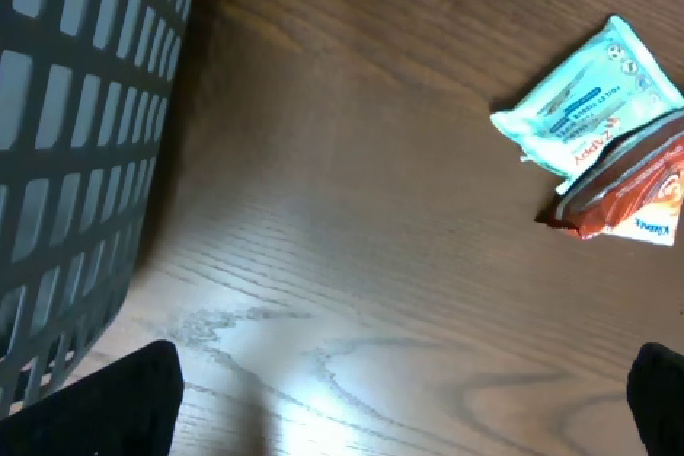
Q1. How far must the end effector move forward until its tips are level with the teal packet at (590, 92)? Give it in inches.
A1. 10.5 inches

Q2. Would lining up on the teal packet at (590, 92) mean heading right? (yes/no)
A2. yes

